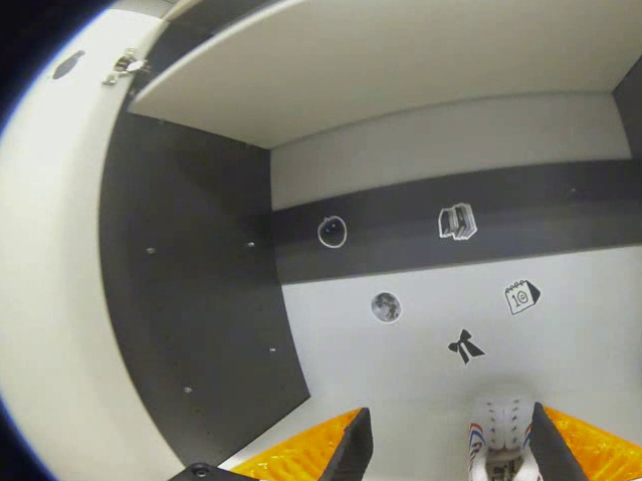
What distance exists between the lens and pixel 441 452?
229 mm

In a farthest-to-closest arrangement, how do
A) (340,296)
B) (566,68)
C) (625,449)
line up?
(340,296), (566,68), (625,449)

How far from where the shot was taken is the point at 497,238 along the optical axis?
31.5 centimetres

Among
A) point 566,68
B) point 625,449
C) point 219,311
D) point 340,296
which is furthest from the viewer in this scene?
point 340,296

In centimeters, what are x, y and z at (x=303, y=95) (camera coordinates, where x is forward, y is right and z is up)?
(32.1, -3.4, 17.6)

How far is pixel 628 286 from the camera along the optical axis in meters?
0.231

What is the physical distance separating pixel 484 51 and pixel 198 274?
0.378m

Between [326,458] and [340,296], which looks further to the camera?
[340,296]

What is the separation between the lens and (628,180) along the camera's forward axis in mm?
234

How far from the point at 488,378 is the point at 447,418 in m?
0.078

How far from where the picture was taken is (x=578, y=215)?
10.55 inches

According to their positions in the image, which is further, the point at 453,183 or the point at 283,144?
the point at 283,144

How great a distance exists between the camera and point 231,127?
1.218ft

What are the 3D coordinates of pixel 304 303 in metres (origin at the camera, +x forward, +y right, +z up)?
(0.442, -0.025, -0.097)

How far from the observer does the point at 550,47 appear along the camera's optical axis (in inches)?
7.47

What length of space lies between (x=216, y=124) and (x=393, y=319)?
35.1 cm

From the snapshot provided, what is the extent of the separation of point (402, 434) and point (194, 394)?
0.758 ft

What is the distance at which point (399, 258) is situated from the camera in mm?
373

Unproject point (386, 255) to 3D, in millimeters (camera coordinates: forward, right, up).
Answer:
(381, 79, -21)

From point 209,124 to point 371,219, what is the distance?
0.813ft

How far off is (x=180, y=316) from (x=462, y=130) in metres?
0.390

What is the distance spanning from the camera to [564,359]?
0.267m

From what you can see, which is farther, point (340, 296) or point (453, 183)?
point (340, 296)
